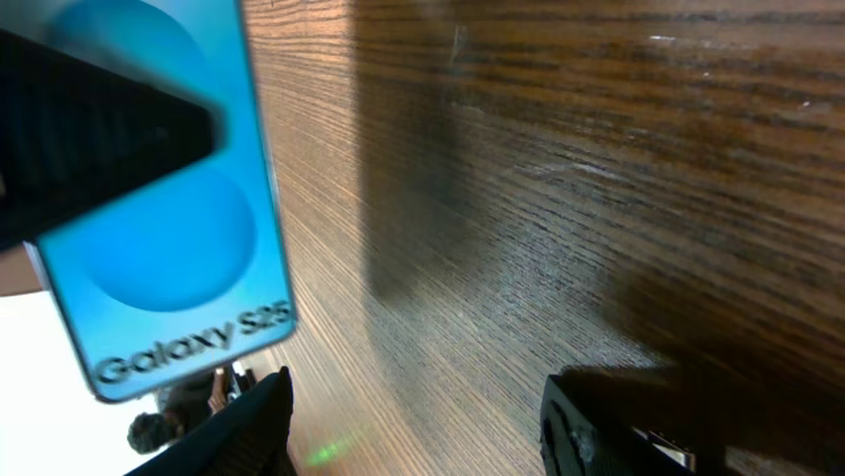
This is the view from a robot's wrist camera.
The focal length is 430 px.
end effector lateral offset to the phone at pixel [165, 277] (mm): left 77
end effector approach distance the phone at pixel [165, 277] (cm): 4.1
